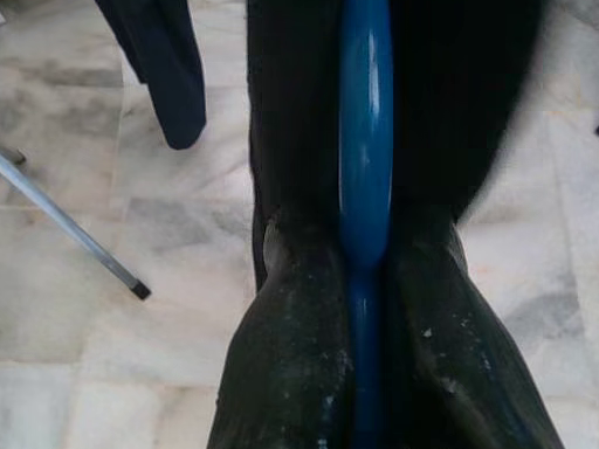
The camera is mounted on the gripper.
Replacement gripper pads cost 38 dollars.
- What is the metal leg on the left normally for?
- Holding up a stand or frame
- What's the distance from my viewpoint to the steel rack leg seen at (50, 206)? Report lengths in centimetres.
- 73.2 cm, roughly.
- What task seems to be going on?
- Gripping a smooth blue object
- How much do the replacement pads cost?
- The replacement pads cost 38 dollars.
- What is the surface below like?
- It is a pale, marble-look tiled surface with grey veining.
